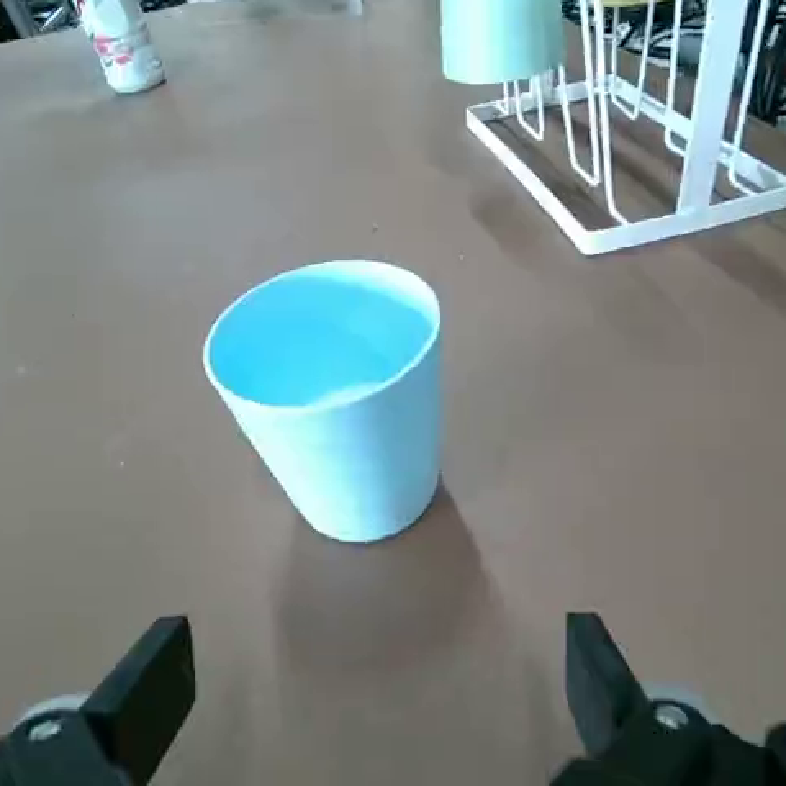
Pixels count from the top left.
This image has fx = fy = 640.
Does the blue ceramic cup sit on the left-hand side of the gripper in this picture? Answer yes or no.
Yes
tcp to the blue ceramic cup along the approach axis, how far
I need it in inches. Reply in plain English.
1 inch more.
